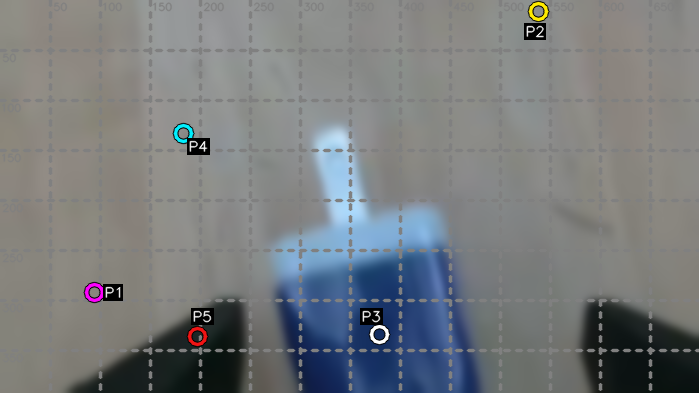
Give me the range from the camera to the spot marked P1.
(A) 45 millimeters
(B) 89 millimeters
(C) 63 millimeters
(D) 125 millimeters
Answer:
(D) 125 millimeters
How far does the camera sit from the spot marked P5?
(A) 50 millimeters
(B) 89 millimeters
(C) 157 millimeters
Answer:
(B) 89 millimeters
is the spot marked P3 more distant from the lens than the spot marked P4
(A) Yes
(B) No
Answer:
(B) No
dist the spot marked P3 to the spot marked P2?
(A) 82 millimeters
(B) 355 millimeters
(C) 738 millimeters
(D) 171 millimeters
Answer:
(A) 82 millimeters
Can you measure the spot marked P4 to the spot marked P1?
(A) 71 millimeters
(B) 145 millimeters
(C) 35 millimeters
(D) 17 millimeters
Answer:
(C) 35 millimeters
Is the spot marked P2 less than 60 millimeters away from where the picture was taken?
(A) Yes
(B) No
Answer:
(B) No
